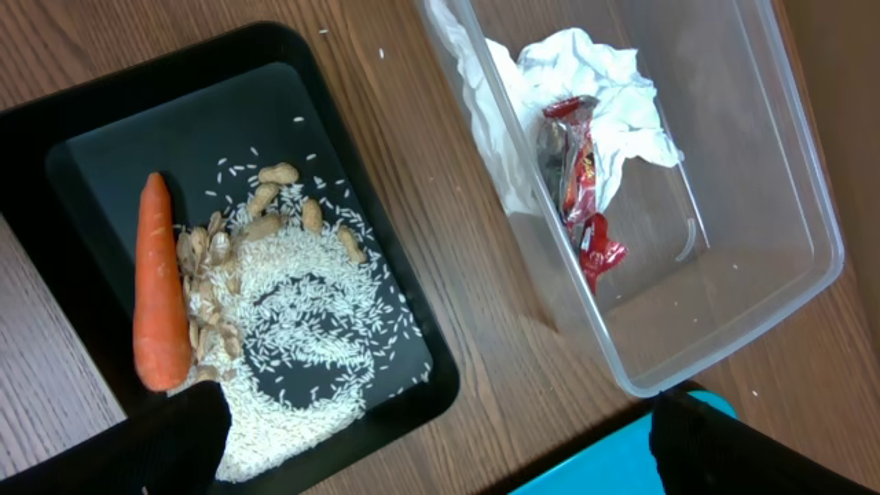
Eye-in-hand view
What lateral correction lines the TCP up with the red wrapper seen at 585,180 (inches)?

Right 3.8 in

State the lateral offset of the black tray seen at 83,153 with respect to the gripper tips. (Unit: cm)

Left 22.3 cm

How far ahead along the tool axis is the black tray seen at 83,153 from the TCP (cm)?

20.1 cm

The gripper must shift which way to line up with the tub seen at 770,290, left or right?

Right

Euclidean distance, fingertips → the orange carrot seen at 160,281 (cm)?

24.4 cm

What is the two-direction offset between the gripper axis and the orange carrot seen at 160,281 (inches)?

Left 6.7 in, down 2.5 in

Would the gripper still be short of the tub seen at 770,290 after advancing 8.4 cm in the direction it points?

Yep

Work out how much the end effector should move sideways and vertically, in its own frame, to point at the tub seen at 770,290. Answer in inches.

Right 8.9 in, down 3.4 in

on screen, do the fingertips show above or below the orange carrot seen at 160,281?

Below

